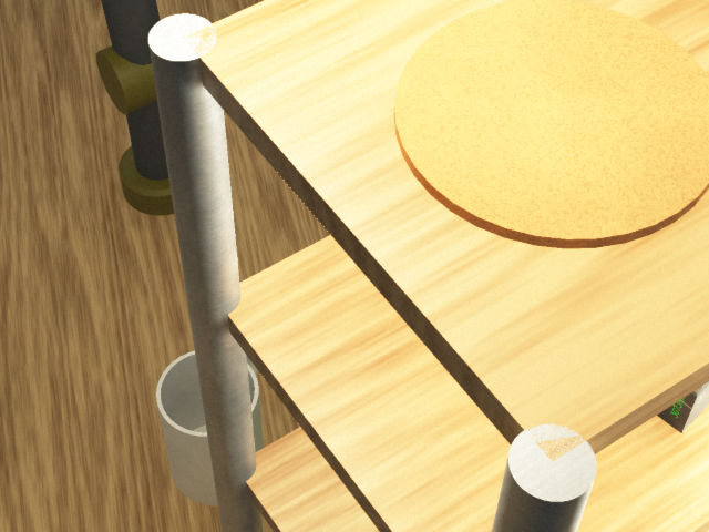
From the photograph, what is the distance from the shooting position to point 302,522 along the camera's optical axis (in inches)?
22.67

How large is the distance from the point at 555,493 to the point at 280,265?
0.220 metres

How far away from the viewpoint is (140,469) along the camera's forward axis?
1.040 m

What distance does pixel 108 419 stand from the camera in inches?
42.01

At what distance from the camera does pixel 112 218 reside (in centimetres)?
119.4

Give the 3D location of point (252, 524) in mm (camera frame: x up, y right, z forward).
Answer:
(-123, -49, 623)

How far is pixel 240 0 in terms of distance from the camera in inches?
54.06

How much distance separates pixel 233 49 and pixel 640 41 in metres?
0.117

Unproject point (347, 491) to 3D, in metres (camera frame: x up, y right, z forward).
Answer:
(-0.100, -0.003, 0.585)

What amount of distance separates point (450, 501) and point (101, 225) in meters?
0.802

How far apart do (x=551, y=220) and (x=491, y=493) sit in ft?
0.441

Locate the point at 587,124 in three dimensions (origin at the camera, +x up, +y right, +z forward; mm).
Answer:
(38, 63, 360)

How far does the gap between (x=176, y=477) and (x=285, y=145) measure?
693mm

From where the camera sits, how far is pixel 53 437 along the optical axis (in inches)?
41.58

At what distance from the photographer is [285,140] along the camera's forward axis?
361mm

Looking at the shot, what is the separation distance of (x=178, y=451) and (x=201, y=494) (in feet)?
0.192

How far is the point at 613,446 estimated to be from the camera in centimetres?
45.3

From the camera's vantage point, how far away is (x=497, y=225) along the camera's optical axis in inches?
13.33
